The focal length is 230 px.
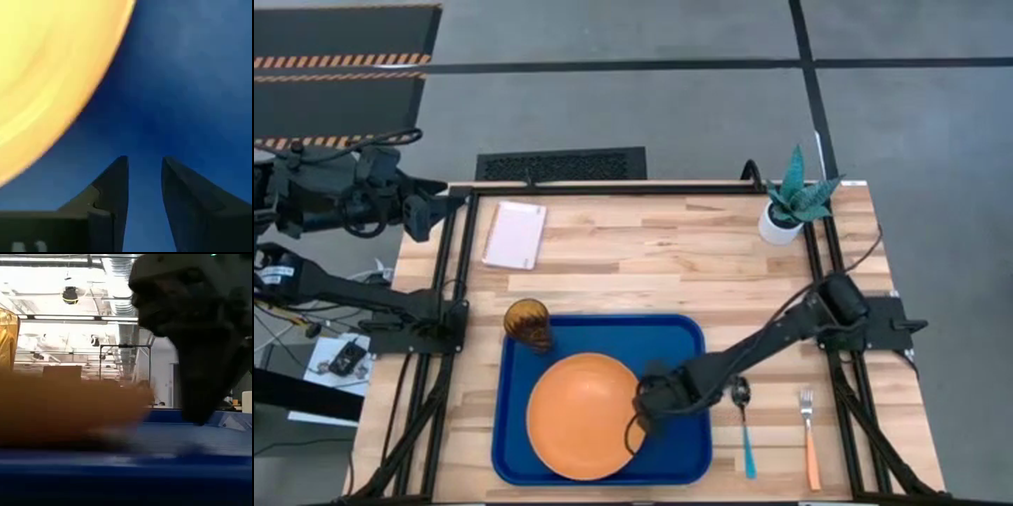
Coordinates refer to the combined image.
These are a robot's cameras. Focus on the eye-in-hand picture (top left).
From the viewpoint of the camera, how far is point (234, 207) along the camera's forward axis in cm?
6.1

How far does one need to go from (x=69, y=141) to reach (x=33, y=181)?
0.036 meters

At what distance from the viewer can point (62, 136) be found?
0.138m

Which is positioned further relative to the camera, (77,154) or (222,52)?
(77,154)

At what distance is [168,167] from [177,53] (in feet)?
0.198

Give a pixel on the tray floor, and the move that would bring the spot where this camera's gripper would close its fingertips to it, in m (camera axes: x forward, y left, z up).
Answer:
(232,84), offset (0.009, -0.047, 0.041)

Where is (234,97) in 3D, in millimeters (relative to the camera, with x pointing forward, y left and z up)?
(120, -57, 15)

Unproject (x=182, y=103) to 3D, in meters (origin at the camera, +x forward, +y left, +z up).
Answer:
(0.125, -0.031, 0.012)

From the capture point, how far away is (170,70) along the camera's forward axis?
12.1 centimetres

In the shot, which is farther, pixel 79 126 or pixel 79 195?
pixel 79 126

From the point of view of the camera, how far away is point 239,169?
12.7 cm

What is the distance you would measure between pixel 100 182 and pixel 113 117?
2.38 inches

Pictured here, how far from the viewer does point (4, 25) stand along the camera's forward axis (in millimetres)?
124

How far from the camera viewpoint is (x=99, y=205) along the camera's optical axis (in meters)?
0.062

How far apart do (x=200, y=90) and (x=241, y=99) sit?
0.070 ft

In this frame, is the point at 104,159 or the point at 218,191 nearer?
the point at 218,191

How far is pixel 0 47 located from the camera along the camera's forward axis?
126 millimetres

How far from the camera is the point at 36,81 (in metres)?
0.126
